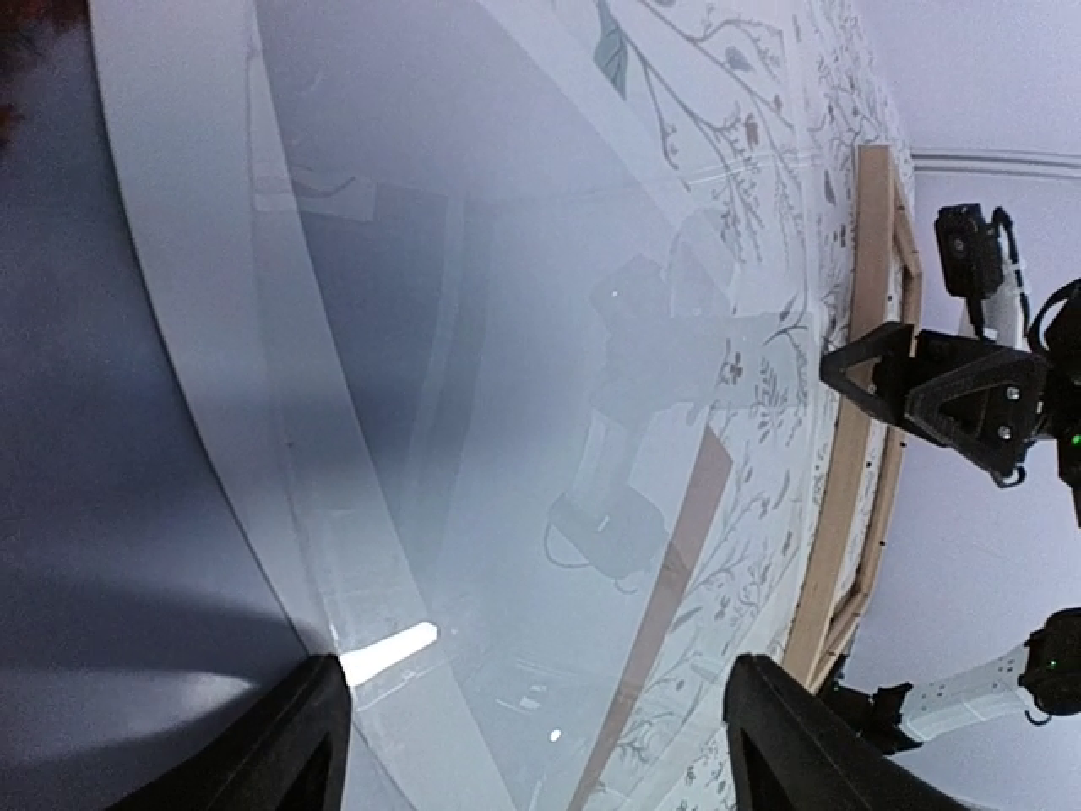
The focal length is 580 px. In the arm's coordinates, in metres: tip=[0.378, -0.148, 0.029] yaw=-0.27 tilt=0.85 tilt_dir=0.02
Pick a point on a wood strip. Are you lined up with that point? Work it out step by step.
Wood strip: pixel (711, 472)
Going straight down, the gripper lands at: (431, 622)
Gap right in the image: about 0.131 m
Gap up in the image: about -0.003 m
Image right, in the arm's axes = (cos(yaw), sin(yaw)) = (cos(-0.27), sin(-0.27)) = (0.964, -0.267)
Image up, in the arm's axes = (-sin(yaw), cos(yaw)) = (0.267, 0.964)
Move = gap right * image right + gap up * image up = 0.131 * (0.964, -0.267) + (-0.003) * (0.267, 0.964) = (0.125, -0.038) m
Goal = tip + move = (0.378, -0.148) + (0.125, -0.038) = (0.503, -0.186) m
Distance to move = sqrt(0.125^2 + (-0.038)^2) = 0.131 m
Lined up (within 0.02 m)? 0.131 >= 0.02, so no
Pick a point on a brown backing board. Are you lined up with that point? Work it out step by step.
Brown backing board: pixel (823, 625)
Going straight down, the gripper lands at: (431, 622)
Gap right in the image: about 0.319 m
Gap up in the image: about -0.176 m
Image right, in the arm's axes = (cos(yaw), sin(yaw)) = (cos(-0.27), sin(-0.27)) = (0.964, -0.267)
Image up, in the arm's axes = (-sin(yaw), cos(yaw)) = (0.267, 0.964)
Move = gap right * image right + gap up * image up = 0.319 * (0.964, -0.267) + (-0.176) * (0.267, 0.964) = (0.261, -0.255) m
Goal = tip + move = (0.378, -0.148) + (0.261, -0.255) = (0.639, -0.403) m
Distance to move = sqrt(0.261^2 + (-0.255)^2) = 0.365 m
Lined up (within 0.02 m)? 0.365 >= 0.02, so no
